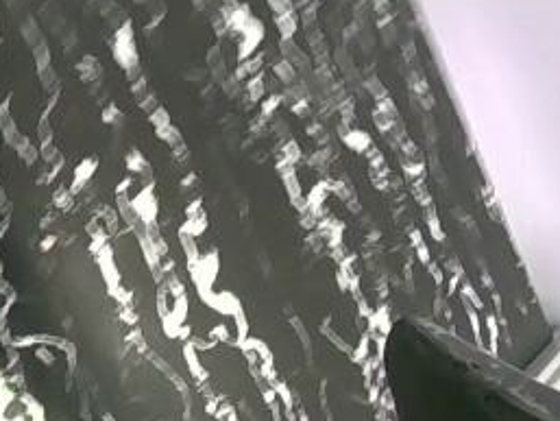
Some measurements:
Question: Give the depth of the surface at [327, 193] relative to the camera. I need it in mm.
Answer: about 682 millimetres

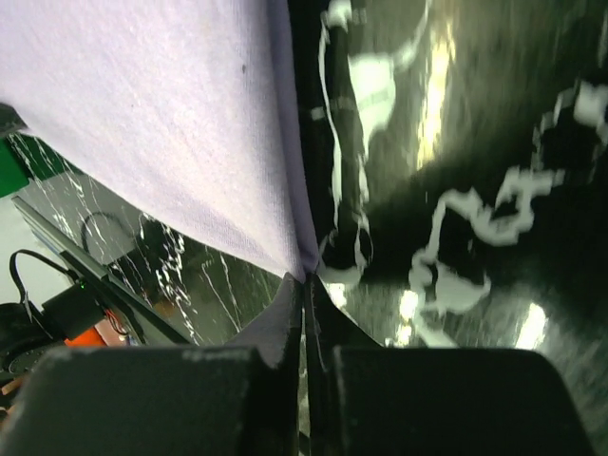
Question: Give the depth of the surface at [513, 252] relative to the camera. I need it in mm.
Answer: about 91 millimetres

